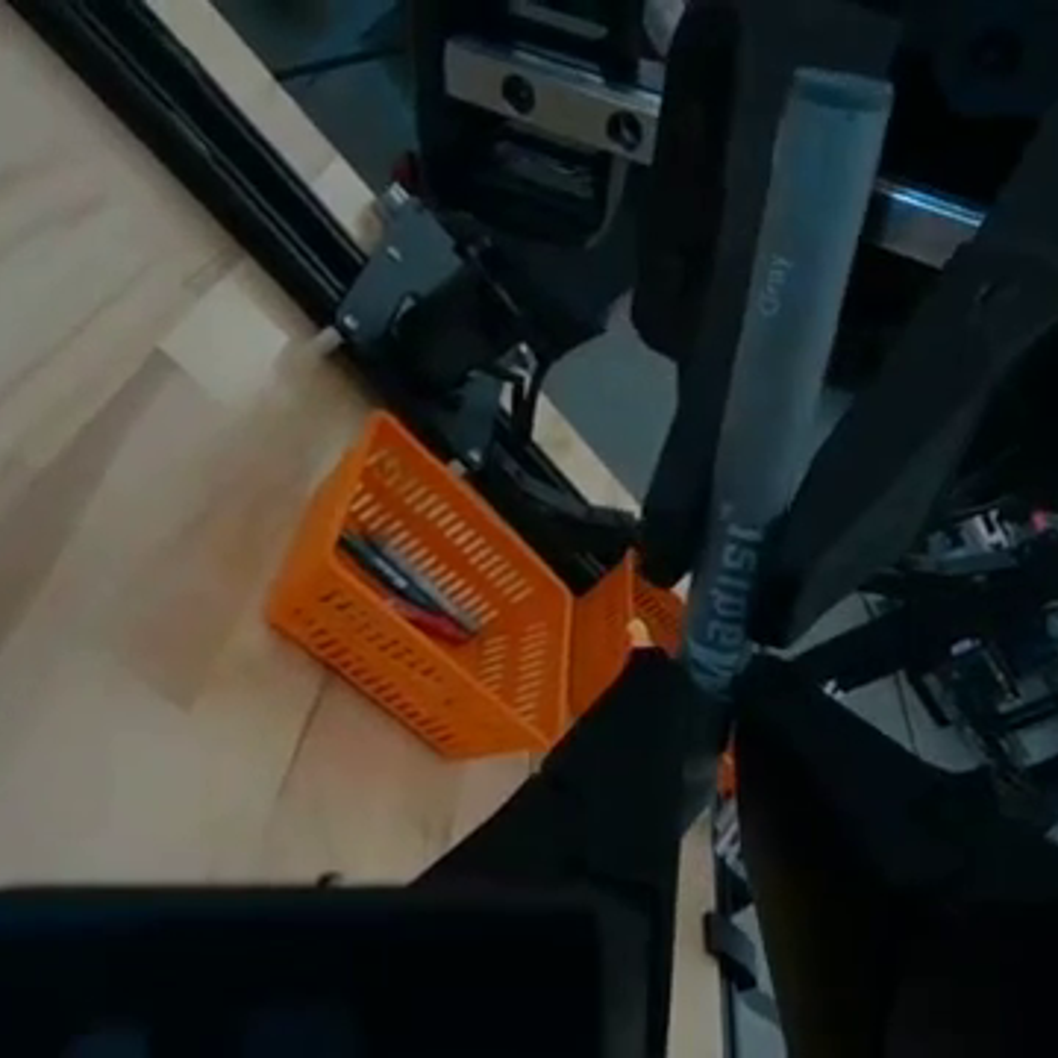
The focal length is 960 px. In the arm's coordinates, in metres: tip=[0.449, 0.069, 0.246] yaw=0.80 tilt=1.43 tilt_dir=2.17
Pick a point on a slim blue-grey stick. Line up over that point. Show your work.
Slim blue-grey stick: at (830, 145)
Going straight down, the gripper lands: left of the image
Offset right in the image ≈ -0.044 m, ignoring height (the point only appears right of the landing spot because of the viewpoint)
Offset up in the image ≈ 0.005 m
Image right, in the arm's axes = (cos(yaw), sin(yaw)) = (cos(0.80), sin(0.80)) = (0.697, 0.717)
Image up, in the arm's axes = (-sin(yaw), cos(yaw)) = (-0.717, 0.697)
Move = offset right × image right + offset up × image up = -0.044 × (0.697, 0.717) + 0.005 × (-0.717, 0.697) = (-0.034, -0.028) m
Target = tip + move = (0.449, 0.069) + (-0.034, -0.028) = (0.415, 0.041) m
Length of the move = √((-0.034)² + (-0.028)²) = 0.044 m
Lined up to begin with (within 0.02 m)? 0.044 ≥ 0.02, so no
